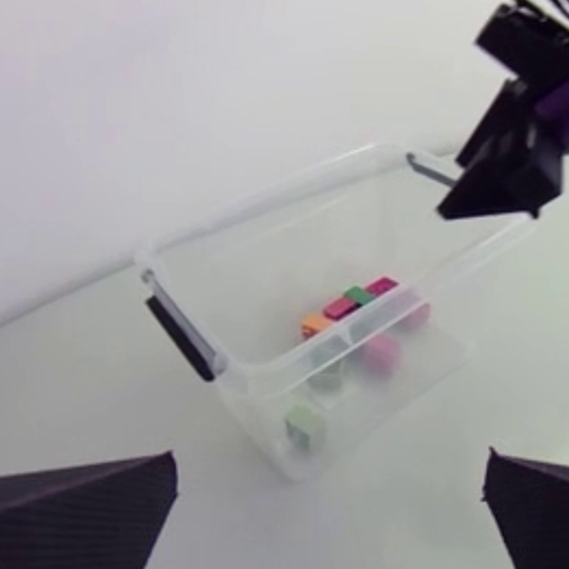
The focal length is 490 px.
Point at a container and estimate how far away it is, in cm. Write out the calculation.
Location: (342, 231)
Opposite edges: (281, 187), (430, 385)
Size in pixels = √((430 − 281)² + (385 − 187)²) = 248 px
Actual size ≈ 23.8 cm
Distance = focal length × actual size / size in pixels = 490 × 23.8 / 248 = 47.0 cm
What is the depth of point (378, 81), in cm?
68.3
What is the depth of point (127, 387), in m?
0.498
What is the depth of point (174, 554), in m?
0.367
